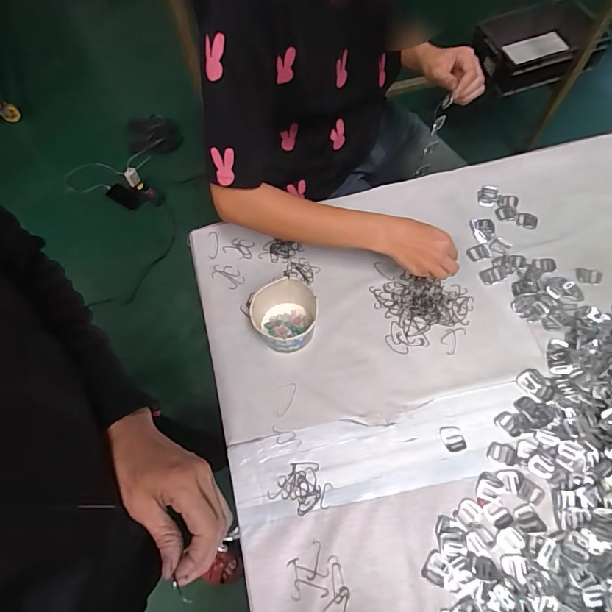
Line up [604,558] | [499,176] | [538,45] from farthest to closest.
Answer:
[538,45] → [499,176] → [604,558]

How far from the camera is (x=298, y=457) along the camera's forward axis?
1.833 ft

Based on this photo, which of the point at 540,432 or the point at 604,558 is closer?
the point at 604,558

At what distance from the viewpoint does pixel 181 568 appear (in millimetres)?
289

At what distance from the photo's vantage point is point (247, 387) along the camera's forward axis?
60.3 cm

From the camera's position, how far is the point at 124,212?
5.843 feet

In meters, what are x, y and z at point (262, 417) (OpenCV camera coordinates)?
(-0.061, 0.156, 0.583)

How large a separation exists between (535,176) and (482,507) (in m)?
0.562

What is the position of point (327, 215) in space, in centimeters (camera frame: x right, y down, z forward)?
(2.9, -12.5, 59.3)

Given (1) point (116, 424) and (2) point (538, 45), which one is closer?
(1) point (116, 424)

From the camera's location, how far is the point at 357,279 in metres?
0.675

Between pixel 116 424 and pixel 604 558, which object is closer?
pixel 116 424

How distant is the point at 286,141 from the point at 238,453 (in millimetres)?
530

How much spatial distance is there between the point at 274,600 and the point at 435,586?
0.190 metres

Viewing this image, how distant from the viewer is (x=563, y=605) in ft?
1.576

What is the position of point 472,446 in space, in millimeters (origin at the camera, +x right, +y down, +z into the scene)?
(218, 186, 563)

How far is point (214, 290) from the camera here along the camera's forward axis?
0.670 meters

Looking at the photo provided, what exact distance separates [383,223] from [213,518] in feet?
1.423

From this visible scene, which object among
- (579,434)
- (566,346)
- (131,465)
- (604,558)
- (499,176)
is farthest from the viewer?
(499,176)

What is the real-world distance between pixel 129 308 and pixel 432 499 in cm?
135.0

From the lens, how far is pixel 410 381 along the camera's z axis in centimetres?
60.2

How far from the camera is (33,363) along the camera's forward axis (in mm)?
262

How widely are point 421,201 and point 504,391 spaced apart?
13.23 inches
